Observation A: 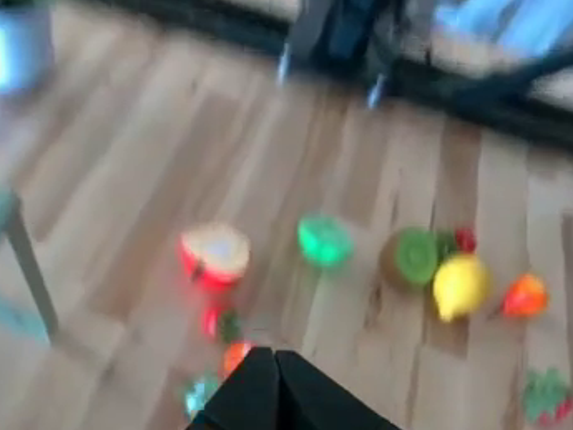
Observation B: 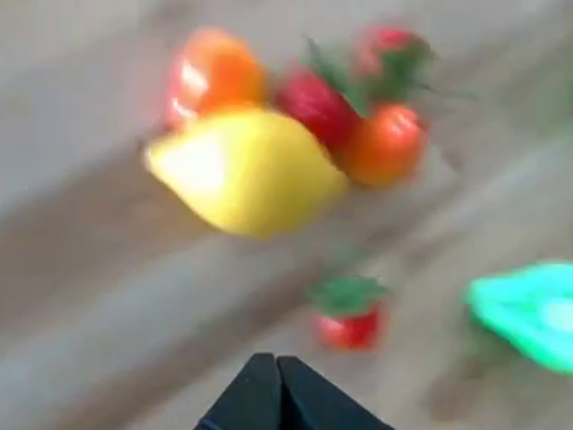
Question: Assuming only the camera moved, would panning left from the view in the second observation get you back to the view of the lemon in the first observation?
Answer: yes

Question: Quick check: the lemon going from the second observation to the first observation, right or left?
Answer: right

